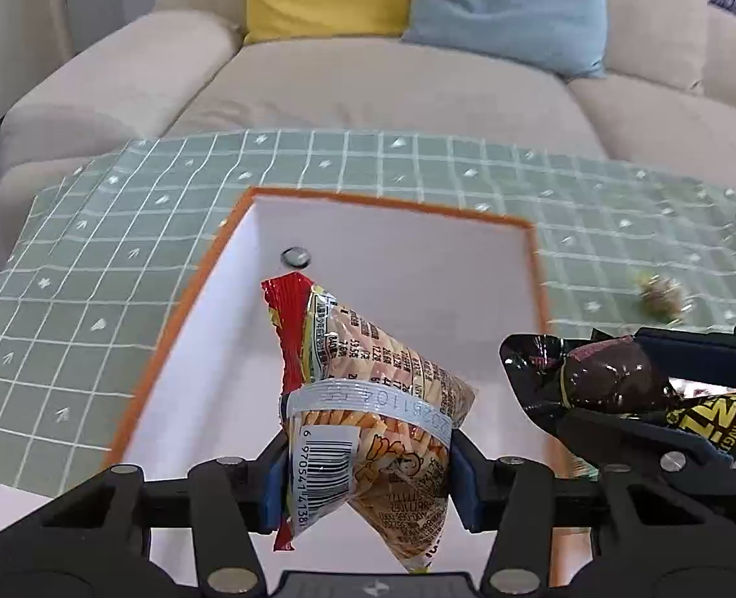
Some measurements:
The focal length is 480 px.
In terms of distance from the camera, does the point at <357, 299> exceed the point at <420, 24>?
nope
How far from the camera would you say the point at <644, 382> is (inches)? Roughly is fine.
about 5in
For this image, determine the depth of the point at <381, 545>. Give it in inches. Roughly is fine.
about 11in
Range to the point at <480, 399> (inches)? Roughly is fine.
about 14in
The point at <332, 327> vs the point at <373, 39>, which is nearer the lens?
the point at <332, 327>
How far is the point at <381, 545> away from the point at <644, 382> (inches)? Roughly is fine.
about 8in
